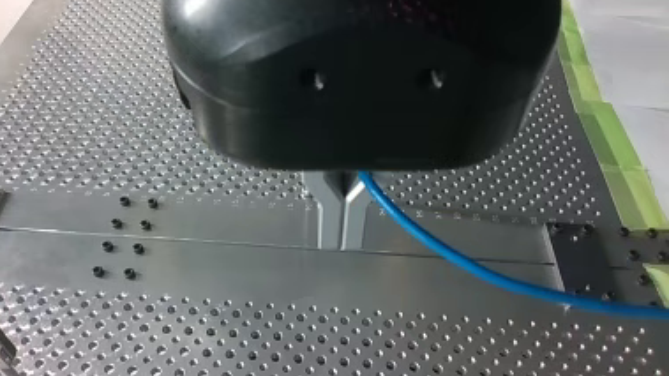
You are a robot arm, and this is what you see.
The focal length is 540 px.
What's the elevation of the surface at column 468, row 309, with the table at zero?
0 centimeters.
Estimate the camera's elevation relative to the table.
44 centimeters.
